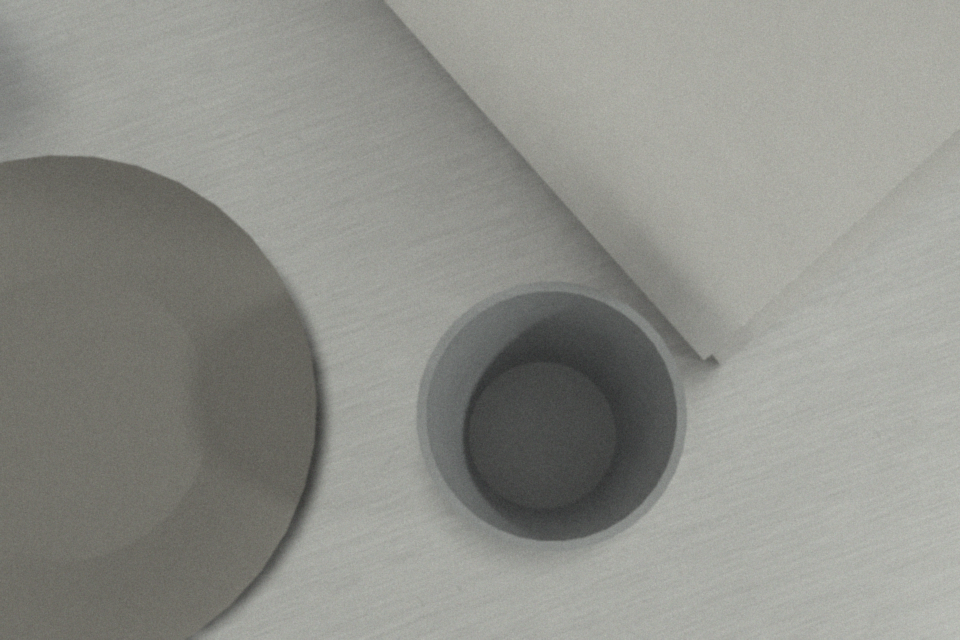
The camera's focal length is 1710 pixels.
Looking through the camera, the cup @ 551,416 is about 23.3 inches away.
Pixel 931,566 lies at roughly 23.2 inches from the camera.
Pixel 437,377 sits 20.5 inches from the camera.
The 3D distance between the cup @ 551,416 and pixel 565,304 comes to 2.9 inches.
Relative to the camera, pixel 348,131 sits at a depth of 24.1 inches.
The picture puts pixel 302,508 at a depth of 23.3 inches.
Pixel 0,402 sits 23.4 inches from the camera.
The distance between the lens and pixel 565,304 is 20.8 inches.
